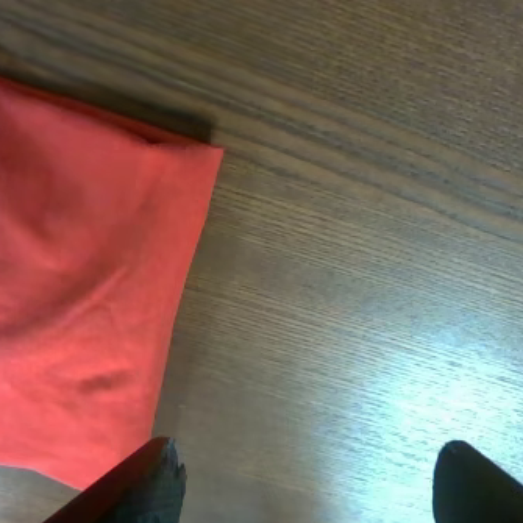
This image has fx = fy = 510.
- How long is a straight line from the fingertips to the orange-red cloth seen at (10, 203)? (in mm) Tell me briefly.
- Around 201 millimeters to the orange-red cloth seen at (10, 203).
